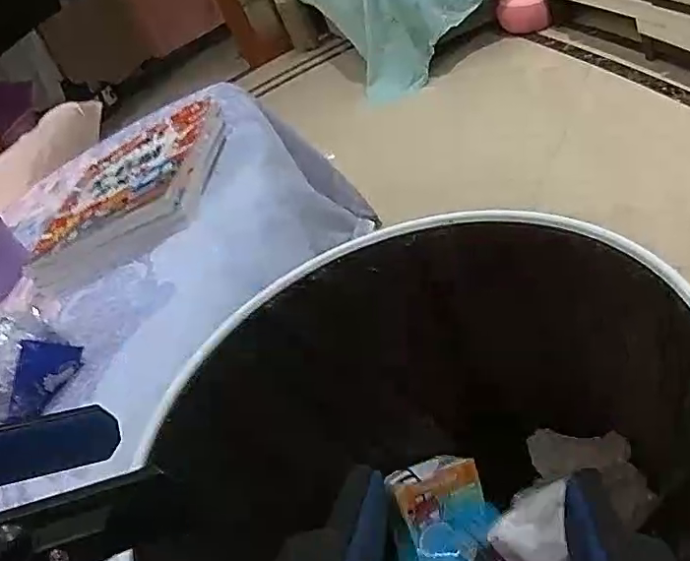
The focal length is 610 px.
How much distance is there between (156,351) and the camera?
0.30m

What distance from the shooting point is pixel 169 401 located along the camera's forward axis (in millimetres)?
222

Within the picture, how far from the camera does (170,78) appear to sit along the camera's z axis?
11.203 ft

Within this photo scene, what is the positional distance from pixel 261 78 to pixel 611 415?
253.8 centimetres

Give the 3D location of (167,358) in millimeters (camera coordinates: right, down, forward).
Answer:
(-90, 37, 294)

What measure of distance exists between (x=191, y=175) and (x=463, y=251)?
0.900 feet

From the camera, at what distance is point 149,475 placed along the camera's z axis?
0.458 ft

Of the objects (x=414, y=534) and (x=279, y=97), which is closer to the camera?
(x=414, y=534)

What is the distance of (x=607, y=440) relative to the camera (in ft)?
0.80

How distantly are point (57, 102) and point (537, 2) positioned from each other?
3178 millimetres

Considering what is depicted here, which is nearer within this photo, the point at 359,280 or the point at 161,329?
the point at 359,280

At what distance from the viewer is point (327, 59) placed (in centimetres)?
233.8

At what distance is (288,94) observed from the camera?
218.9 centimetres

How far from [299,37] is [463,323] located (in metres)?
2.55

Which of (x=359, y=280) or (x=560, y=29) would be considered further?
(x=560, y=29)

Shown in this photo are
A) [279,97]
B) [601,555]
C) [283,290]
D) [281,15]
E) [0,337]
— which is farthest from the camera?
[281,15]

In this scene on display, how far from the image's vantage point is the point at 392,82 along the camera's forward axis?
69.01 inches

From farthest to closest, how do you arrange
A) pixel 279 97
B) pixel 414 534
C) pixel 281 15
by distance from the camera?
pixel 281 15 → pixel 279 97 → pixel 414 534

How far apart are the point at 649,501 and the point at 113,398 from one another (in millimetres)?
257

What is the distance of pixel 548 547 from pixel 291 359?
5.22 inches

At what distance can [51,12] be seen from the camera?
10.528ft

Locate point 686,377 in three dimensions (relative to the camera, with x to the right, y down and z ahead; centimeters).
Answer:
(10.3, 2.9, 16.2)

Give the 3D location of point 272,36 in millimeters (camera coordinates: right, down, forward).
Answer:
(-377, -1133, 2679)
